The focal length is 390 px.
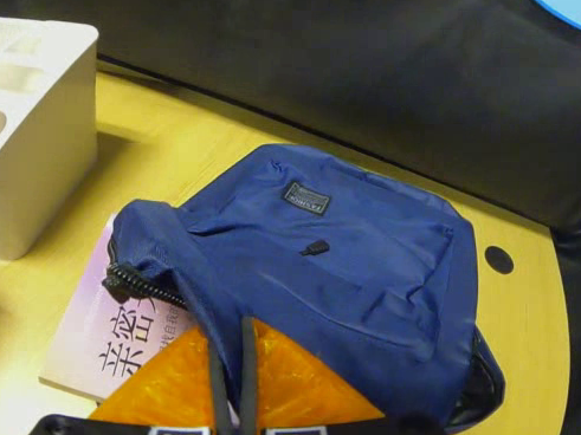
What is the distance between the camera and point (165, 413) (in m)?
0.085

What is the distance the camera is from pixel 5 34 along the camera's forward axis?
30.4 cm

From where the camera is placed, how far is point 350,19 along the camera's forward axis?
0.355 metres

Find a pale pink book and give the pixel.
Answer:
(111, 337)

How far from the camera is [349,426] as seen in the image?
7.6cm

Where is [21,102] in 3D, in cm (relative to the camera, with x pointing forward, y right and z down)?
(23.7, -21.7, -10.0)

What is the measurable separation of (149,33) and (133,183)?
251 mm

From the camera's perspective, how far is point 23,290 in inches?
10.15

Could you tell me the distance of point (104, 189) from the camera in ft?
1.216

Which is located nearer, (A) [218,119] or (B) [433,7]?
(B) [433,7]

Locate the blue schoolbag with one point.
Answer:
[330,260]

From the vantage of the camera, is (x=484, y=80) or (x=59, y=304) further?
(x=484, y=80)

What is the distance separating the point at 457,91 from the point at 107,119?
1.488ft

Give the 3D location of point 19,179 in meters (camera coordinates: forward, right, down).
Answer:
(0.246, -0.215, -0.028)

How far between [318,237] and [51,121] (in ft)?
0.893

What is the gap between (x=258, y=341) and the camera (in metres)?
0.129

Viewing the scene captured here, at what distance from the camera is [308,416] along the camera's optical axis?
0.088 m

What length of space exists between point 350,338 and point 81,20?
0.595 meters
